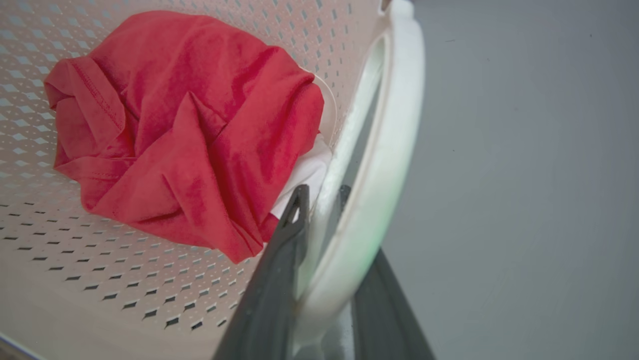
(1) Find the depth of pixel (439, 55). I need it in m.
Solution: 0.453 metres
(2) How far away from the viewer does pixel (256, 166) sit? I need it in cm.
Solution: 20.1 centimetres
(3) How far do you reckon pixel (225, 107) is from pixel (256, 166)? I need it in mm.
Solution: 59 millimetres
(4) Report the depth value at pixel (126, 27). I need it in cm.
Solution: 23.6 centimetres
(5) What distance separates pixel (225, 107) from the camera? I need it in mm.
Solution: 211 millimetres
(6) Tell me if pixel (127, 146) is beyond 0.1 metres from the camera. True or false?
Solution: True
